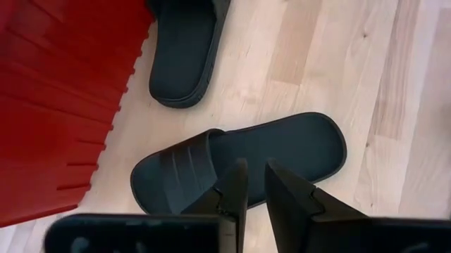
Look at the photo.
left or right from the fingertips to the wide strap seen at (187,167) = Left.
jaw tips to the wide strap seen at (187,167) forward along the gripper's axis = 128 millimetres.
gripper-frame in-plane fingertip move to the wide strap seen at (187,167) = Left: 56 millimetres; down: 72 millimetres.
